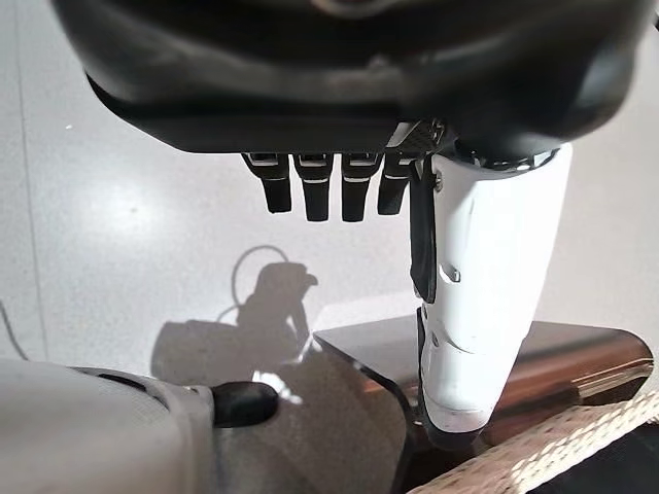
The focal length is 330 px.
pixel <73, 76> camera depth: 62.1 cm
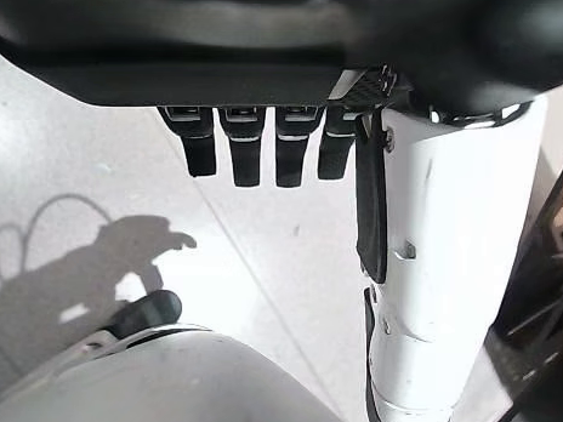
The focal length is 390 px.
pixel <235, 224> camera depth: 57.6 cm
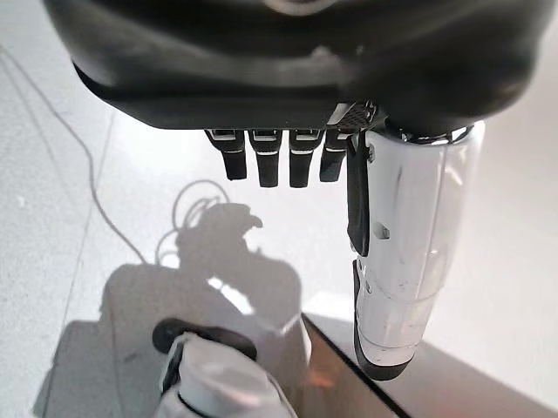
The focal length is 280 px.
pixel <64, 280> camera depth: 45.4 cm
